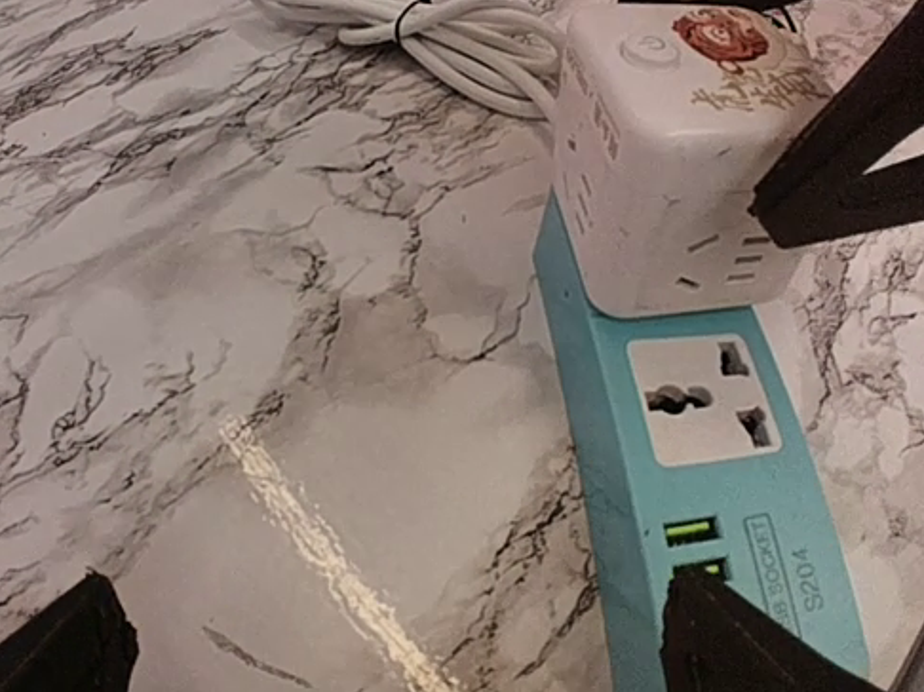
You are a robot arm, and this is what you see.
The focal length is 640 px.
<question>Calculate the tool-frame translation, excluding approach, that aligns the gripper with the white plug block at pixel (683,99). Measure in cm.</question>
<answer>right: 5.6, up: 7.3</answer>
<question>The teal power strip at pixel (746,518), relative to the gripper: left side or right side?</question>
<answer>right</answer>
